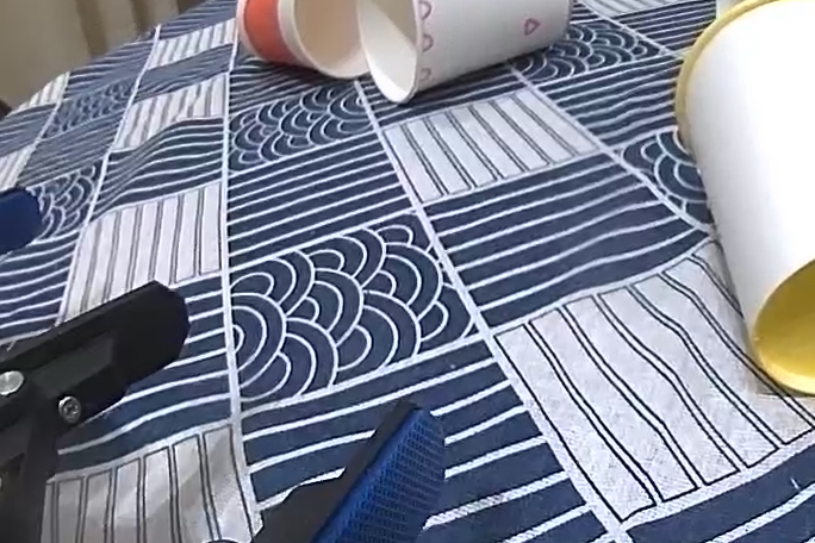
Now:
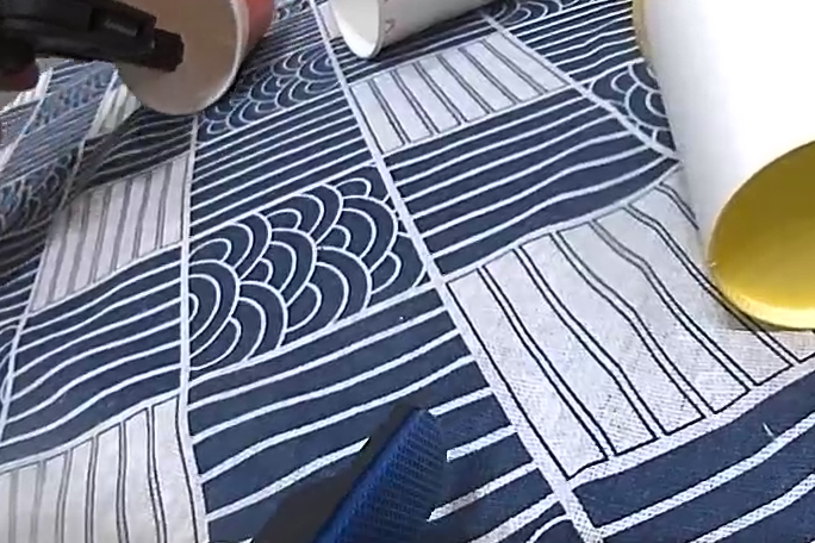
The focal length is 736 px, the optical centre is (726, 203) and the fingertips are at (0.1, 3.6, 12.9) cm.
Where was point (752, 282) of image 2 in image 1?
[783, 354]
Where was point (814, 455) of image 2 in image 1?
out of view
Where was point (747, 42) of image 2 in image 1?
[791, 143]
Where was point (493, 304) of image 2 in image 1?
[541, 358]
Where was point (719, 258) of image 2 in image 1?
[759, 335]
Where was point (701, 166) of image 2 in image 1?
[745, 251]
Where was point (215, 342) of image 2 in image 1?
[264, 375]
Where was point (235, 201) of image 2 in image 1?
[275, 236]
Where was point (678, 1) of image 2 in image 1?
[724, 97]
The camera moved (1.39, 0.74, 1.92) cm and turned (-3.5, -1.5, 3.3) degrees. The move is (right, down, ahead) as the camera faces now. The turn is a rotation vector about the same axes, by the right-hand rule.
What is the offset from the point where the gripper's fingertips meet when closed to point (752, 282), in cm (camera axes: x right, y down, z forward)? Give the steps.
Same point in image 1: (783, 354)
Lens distortion: small
Corrected for the turn = (783, 354) rotated by (3.5, 1.5, -3.3) degrees = (809, 304)
Parallax in x = 809 − 752 = 57 px
Pixels from centre = 809 − 726 = 83 px
Depth = (focal length × move right − pixels from centre × move ahead) / parallax = (736 × 1.39 − 83 × 1.92) / 57 = (1023.04 − 159.36) / 57 = 863.68 / 57 = 15.2 cm
Right of the camera = (x − centre x) × depth / focal length = (752 − 726) × 15.2 / 736 = 0.5 cm
Down from the camera = (y − centre y) × depth / focal length = (282 − 203) × 15.2 / 736 = 1.6 cm
Offset = (right, down, depth) − fingertips = (0.5, 1.6, 15.2) − (0.1, 3.6, 12.9) = (0.4, -2.0, 2.3) cm
Would the fingertips close on that exact spot? no
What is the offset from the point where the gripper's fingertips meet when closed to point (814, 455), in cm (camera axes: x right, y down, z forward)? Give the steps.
Same point in image 1: out of view, so can't triangulate
Estimated depth ≈ 12.6 cm
Right of the camera ≈ 1.6 cm
Down from the camera ≈ 4.5 cm
Offset = (right, down, depth) − fingertips = (1.6, 4.5, 12.6) − (0.1, 3.6, 12.9) = (1.5, 0.9, -0.3) cm
Would the fingertips close on that exact spot? yes
